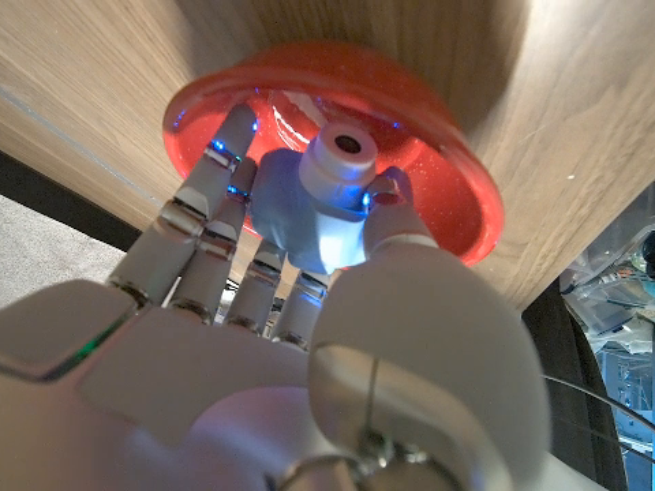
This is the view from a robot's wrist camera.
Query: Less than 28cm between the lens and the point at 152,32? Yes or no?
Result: yes
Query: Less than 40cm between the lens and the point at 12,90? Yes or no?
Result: yes
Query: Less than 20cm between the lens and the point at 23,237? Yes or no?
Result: no
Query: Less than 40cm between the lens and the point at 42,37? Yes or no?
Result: yes
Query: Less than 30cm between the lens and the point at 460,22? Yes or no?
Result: yes
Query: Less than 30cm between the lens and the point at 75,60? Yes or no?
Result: yes
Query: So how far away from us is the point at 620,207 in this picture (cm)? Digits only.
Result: 17.9
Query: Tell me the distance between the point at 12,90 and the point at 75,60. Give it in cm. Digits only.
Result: 12.8
